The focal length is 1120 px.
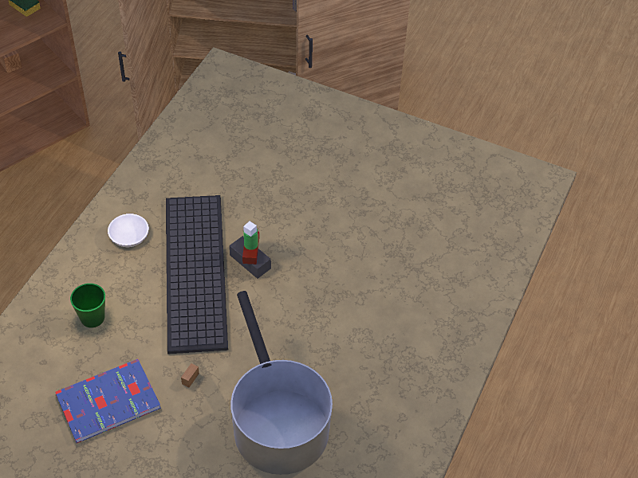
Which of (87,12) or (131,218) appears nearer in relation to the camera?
(131,218)

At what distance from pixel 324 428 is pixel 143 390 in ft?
1.34

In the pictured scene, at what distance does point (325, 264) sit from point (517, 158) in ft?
1.93

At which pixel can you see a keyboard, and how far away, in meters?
(195, 276), 2.521 meters

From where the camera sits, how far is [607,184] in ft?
12.39

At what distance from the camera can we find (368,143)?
9.223ft

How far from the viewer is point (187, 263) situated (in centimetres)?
254.3

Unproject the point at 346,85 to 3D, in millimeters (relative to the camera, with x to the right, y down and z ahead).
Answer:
(91, -508, 3711)

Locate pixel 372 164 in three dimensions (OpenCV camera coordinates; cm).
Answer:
(13.3, -18.4, 276.6)

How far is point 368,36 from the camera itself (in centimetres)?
358.1

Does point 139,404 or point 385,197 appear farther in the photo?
point 385,197

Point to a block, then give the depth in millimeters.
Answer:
(253,268), 2523 millimeters

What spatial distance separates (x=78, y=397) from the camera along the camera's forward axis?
2.32 meters

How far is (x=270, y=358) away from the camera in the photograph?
2.41 metres

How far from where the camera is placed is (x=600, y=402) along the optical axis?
324.6 centimetres

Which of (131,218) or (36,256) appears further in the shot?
(36,256)

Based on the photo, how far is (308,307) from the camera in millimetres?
2493

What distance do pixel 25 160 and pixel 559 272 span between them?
180.3 centimetres

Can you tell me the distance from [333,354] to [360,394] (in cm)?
11.3
